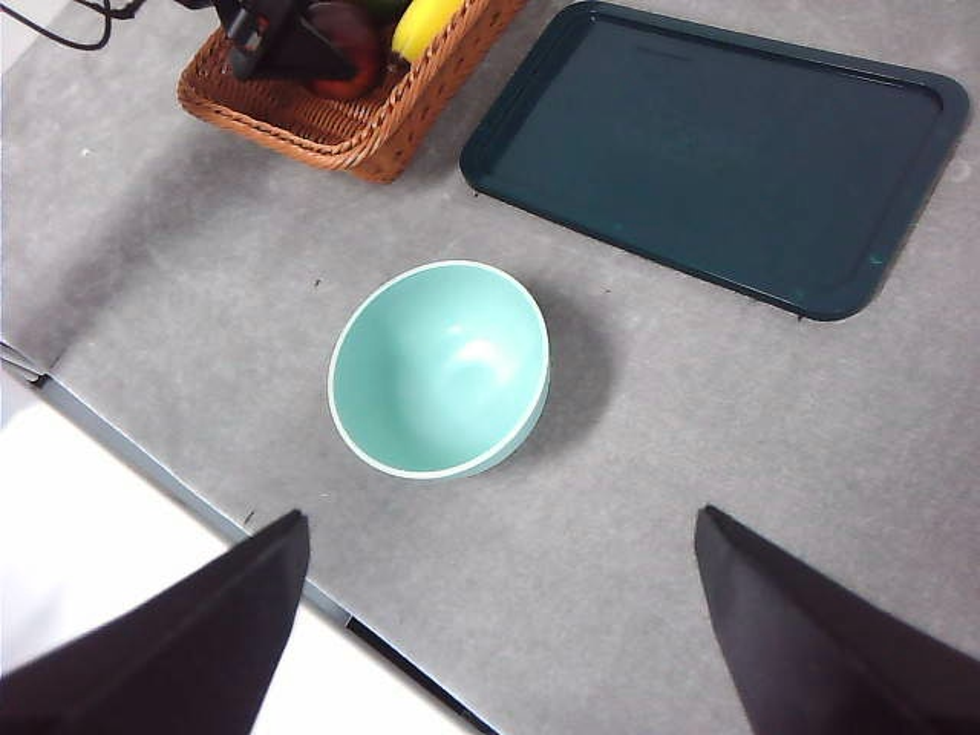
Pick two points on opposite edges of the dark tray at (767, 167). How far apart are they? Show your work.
Actual size ≈ 26.7 cm
Edges: (520, 66), (917, 212)
Size in pixels = √((917 − 520)² + (212 − 66)²) = 423 px
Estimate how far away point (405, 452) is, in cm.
35.8
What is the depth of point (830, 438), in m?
0.332
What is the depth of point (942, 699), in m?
0.068
